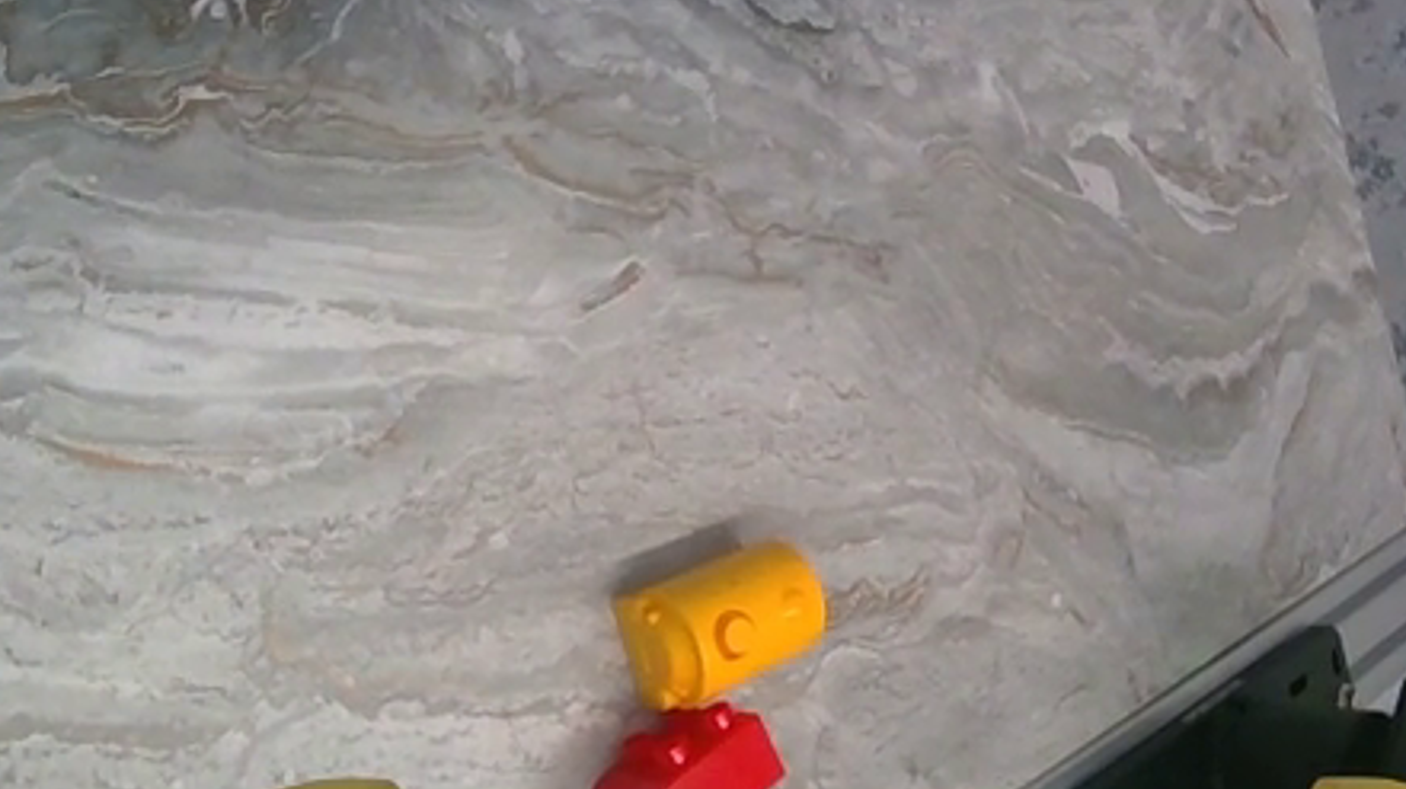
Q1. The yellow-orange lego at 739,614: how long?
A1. 2.2in

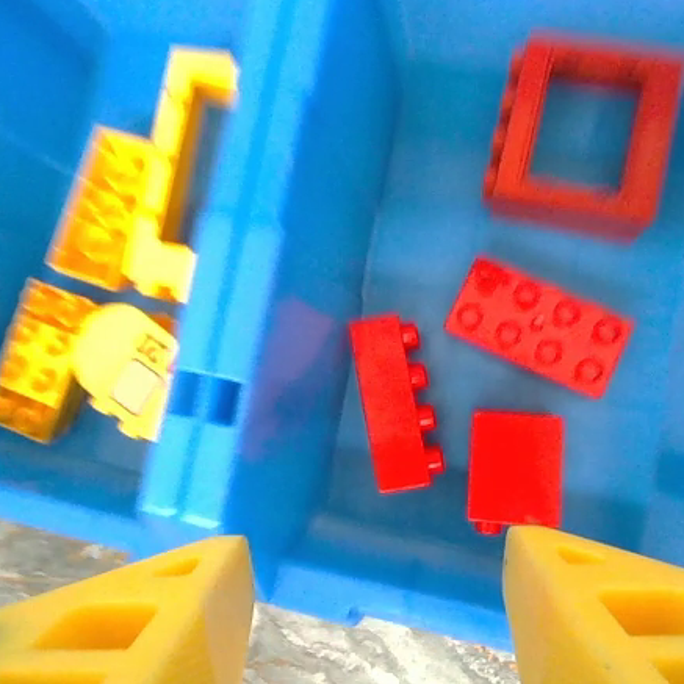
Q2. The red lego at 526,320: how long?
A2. 2.5in

